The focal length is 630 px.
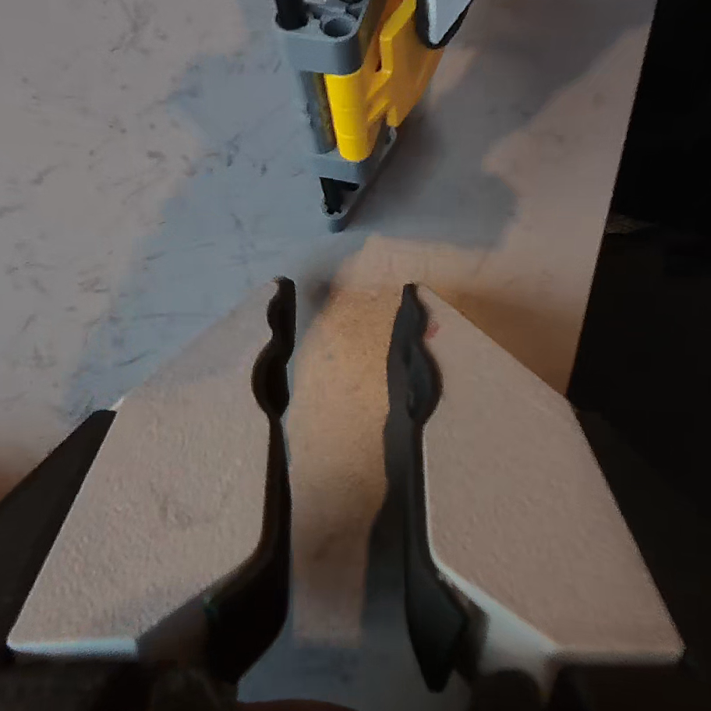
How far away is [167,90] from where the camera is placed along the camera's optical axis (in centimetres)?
17.2

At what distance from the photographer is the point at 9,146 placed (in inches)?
6.53

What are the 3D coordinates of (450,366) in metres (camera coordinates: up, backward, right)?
(-0.002, -0.103, 0.016)

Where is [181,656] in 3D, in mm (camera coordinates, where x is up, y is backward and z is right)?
(-31, -66, -18)

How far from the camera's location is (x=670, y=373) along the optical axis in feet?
0.816

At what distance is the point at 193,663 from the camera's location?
67 mm

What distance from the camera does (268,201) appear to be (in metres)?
0.166

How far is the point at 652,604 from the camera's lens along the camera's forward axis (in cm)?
6.8

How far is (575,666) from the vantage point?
63 millimetres

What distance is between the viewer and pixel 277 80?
17.5 centimetres

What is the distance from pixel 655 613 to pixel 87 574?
62 mm

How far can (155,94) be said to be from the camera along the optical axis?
17.2 cm

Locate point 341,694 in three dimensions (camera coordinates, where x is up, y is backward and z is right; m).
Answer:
(-0.074, -0.137, -0.003)
